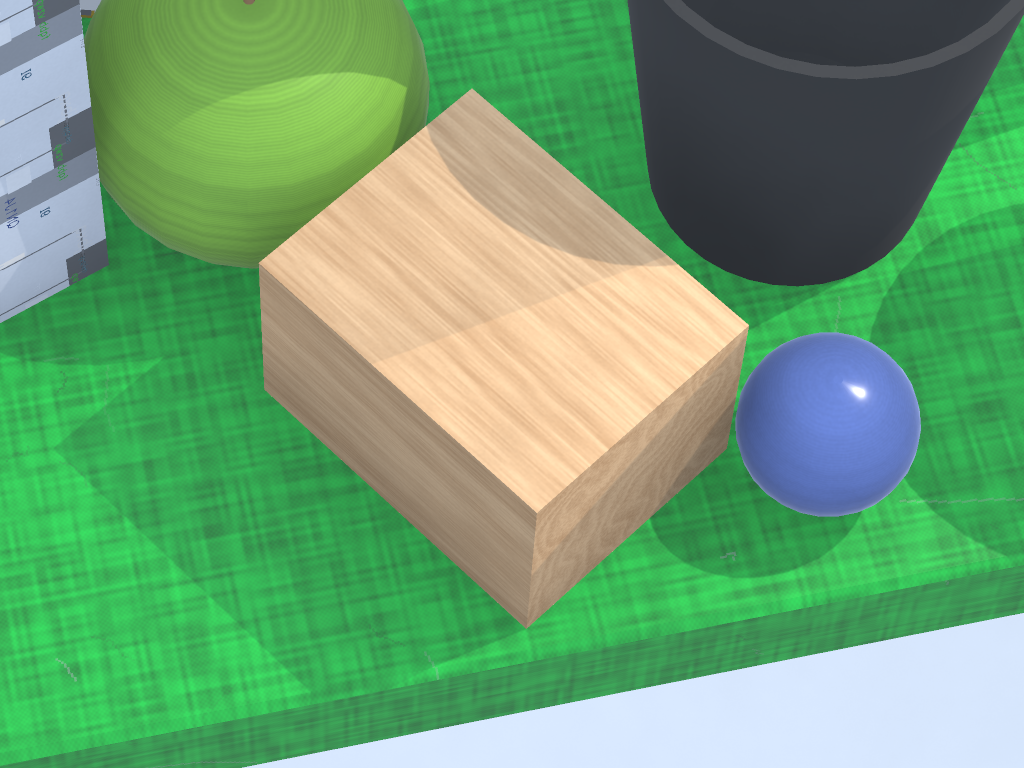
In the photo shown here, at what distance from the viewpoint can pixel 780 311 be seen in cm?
85.3

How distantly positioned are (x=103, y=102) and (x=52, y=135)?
2.0cm

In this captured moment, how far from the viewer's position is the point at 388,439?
80.1 centimetres

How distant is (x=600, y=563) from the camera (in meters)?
0.821

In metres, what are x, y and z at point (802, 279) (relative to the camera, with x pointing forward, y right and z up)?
(0.853, 0.065, 0.024)

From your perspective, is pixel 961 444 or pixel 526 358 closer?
pixel 526 358

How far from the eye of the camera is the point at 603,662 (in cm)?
82.1

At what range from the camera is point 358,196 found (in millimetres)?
800

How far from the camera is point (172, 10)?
0.804 meters

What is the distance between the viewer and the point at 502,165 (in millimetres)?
805

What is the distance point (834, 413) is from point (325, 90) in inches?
5.01

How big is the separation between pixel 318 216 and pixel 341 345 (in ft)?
0.098

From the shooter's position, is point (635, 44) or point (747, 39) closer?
point (635, 44)

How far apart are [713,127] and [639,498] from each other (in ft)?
0.267

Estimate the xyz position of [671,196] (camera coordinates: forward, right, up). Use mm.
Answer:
(847, 36, 42)

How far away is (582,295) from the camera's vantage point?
2.593ft
